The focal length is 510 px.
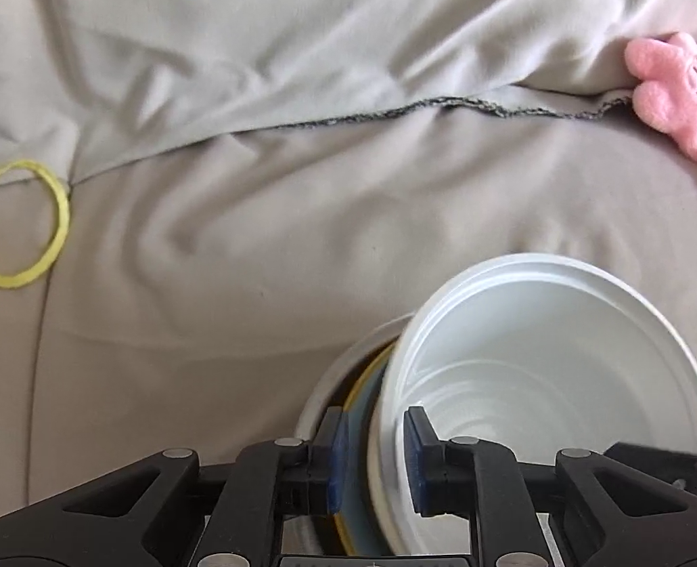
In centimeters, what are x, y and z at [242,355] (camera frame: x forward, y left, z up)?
(31.5, 6.8, -4.6)

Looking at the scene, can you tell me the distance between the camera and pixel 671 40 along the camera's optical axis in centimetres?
42.2

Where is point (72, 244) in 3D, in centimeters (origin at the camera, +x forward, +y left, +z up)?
(38.2, 23.4, 3.4)

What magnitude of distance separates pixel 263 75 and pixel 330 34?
72mm

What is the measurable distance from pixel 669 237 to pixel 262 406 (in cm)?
35.7

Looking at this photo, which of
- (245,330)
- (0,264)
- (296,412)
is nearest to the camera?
(296,412)

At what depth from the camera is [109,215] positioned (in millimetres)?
389

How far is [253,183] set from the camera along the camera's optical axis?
1.271 feet

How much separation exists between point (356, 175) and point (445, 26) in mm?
165

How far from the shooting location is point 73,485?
27.6 cm

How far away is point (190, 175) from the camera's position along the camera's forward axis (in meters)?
0.395

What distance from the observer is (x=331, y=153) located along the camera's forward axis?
0.404 m

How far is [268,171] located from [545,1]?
29.2cm

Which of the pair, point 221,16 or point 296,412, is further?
point 221,16

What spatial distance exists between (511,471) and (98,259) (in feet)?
1.194

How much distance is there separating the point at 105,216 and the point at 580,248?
0.386 m

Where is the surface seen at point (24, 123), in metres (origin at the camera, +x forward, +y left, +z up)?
(0.421, 0.332, 0.164)

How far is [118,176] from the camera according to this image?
41.4cm

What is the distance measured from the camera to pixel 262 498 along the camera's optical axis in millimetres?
79

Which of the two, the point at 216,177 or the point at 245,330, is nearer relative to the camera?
the point at 245,330

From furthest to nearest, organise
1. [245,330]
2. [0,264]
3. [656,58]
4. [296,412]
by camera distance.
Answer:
[656,58] > [0,264] > [245,330] > [296,412]

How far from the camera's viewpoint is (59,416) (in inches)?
11.89

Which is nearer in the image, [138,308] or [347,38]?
[138,308]
